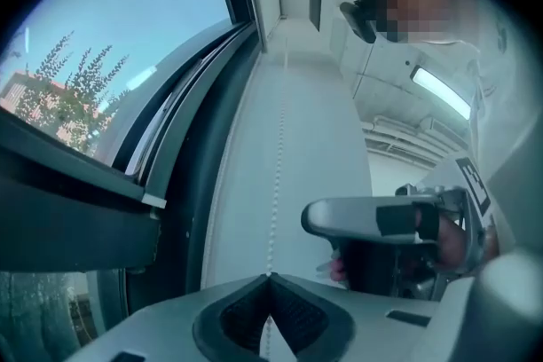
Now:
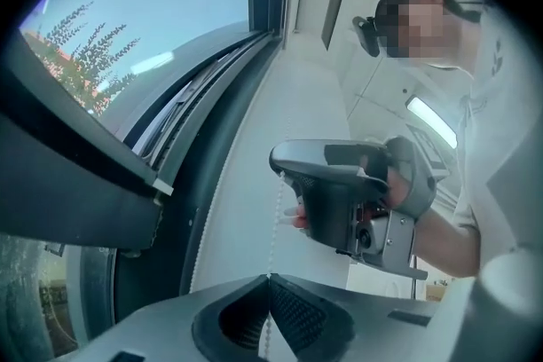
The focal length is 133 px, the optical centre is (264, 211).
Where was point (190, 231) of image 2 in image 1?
[188, 243]
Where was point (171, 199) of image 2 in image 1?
[168, 211]
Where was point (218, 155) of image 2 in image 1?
[210, 157]
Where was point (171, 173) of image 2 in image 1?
[161, 185]
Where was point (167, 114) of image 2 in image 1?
[158, 123]
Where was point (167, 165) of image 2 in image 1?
[154, 178]
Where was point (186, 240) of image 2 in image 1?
[186, 253]
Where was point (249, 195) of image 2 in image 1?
[249, 196]
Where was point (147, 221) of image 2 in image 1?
[145, 237]
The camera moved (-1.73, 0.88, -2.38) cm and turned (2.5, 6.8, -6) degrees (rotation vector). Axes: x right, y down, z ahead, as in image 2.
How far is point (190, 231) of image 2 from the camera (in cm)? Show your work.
Match in image 1: (188, 243)
Lens distortion: too large to triangulate
Depth ≈ 15.5 cm
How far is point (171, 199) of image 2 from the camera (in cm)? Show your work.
Match in image 1: (168, 211)
Lens distortion: too large to triangulate
Depth ≈ 16.1 cm
